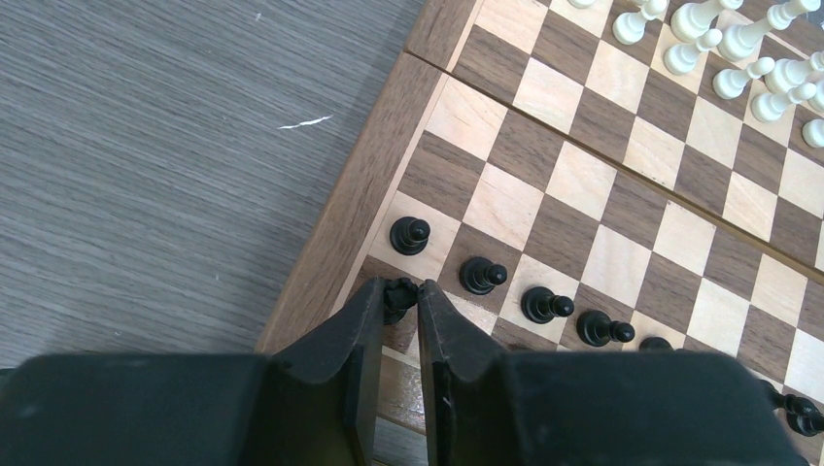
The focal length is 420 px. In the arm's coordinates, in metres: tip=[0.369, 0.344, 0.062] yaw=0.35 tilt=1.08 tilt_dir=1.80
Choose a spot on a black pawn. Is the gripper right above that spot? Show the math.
Black pawn: pixel (544, 306)
Going straight down, the gripper lands at: (392, 290)
Error right in the image ~ 0.064 m
Error up in the image ~ -0.005 m
Image right, in the arm's axes = (cos(yaw), sin(yaw)) = (cos(0.35), sin(0.35)) = (0.939, 0.343)
Image up, in the arm's axes = (-sin(yaw), cos(yaw)) = (-0.343, 0.939)
Move = error right * image right + error up * image up = 0.064 * (0.939, 0.343) + (-0.005) * (-0.343, 0.939) = (0.062, 0.017) m
New position = tip + move = (0.369, 0.344) + (0.062, 0.017) = (0.431, 0.361) m
Length of the move = sqrt(0.062**2 + 0.017**2) = 0.064 m
Lined up (within 0.02 m)? 0.064 >= 0.02, so no
